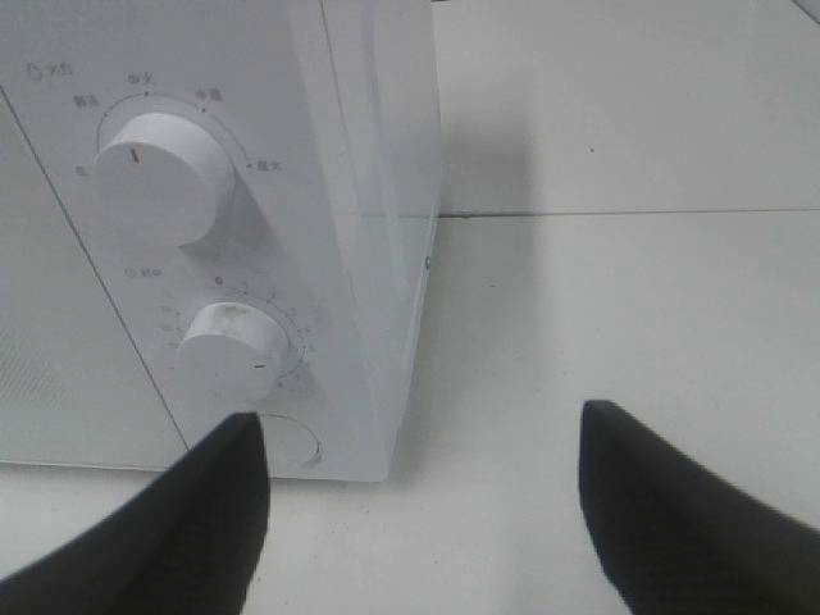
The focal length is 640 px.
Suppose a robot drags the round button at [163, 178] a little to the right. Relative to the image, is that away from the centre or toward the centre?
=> toward the centre
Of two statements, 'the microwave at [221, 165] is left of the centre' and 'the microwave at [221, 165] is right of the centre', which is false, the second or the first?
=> the second
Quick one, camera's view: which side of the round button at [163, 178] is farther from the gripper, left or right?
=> left
